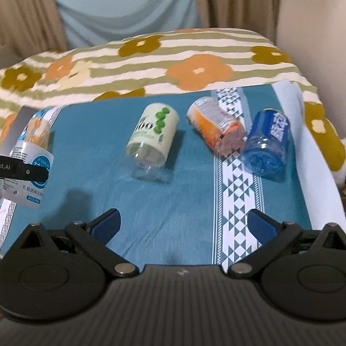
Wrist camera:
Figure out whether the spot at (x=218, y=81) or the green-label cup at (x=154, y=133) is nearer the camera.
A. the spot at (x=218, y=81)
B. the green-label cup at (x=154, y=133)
B. the green-label cup at (x=154, y=133)
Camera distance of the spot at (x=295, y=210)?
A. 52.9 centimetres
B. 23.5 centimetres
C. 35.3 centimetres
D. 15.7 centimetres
B. 23.5 centimetres
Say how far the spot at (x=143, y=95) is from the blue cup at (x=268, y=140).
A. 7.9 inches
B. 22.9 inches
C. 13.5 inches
B. 22.9 inches
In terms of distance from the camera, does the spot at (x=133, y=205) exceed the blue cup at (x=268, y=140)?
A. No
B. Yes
B. Yes
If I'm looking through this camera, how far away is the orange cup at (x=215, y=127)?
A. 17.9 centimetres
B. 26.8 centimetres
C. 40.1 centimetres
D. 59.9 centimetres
B. 26.8 centimetres
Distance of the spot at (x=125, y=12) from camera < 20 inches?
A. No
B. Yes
A. No
